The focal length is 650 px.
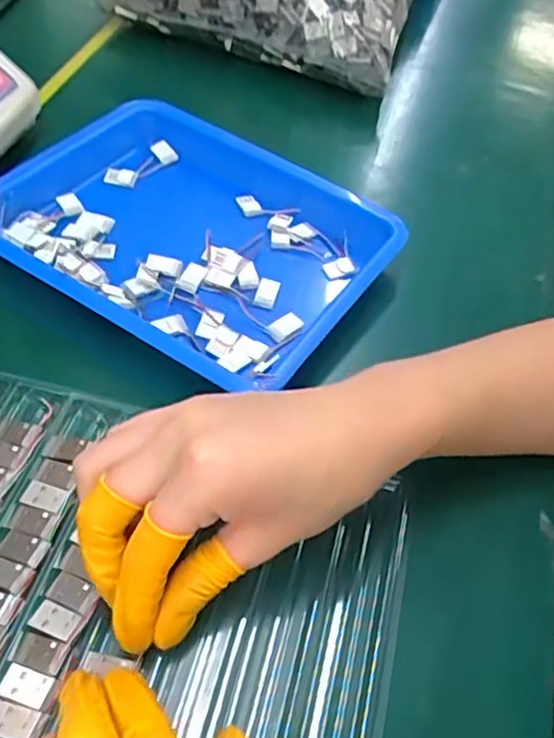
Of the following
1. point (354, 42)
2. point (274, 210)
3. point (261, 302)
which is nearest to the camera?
point (261, 302)

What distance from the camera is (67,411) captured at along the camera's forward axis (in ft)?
1.053

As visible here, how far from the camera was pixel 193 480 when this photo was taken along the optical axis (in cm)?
21.4

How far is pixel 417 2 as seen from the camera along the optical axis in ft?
2.096

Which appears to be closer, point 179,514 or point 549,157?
point 179,514

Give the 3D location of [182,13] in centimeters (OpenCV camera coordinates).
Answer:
(-7.2, -27.1, 51.7)

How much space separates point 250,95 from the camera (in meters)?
0.541

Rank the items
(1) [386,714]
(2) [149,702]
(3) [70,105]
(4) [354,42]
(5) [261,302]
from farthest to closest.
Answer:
(3) [70,105] > (4) [354,42] > (5) [261,302] > (1) [386,714] > (2) [149,702]

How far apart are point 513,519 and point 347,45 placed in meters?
0.368

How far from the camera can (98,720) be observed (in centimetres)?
20.2

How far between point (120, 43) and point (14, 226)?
23.8 centimetres

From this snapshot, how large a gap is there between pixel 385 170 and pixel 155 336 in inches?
10.38

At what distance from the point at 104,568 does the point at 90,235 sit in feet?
0.729

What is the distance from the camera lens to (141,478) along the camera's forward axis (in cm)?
23.3

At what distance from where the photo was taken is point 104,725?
200 mm

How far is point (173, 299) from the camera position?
1.207ft

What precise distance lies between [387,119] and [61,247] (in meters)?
0.287

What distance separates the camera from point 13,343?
0.350 m

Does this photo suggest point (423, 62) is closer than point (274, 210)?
No

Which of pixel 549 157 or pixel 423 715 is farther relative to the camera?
pixel 549 157

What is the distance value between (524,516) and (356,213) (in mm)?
207

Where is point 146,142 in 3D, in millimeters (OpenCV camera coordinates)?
(-87, -152, 450)

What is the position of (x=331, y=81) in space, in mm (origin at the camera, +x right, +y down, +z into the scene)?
(43, -223, 517)
